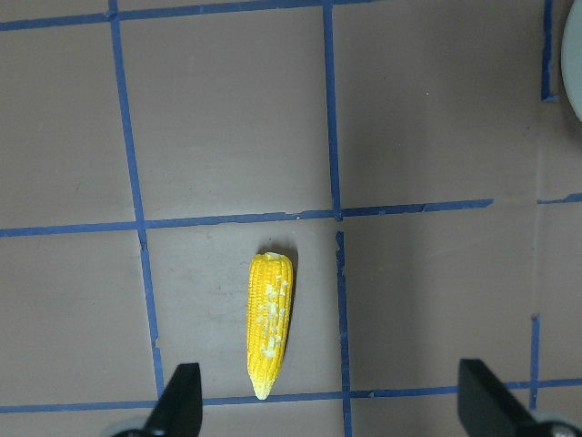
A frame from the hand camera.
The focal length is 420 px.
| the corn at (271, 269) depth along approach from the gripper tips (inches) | 12.4 |
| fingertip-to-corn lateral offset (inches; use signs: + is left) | 1.5 |
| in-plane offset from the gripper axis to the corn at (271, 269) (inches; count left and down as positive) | 1.5, 1.2 |
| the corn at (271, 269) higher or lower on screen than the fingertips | higher |
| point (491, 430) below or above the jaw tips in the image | below |
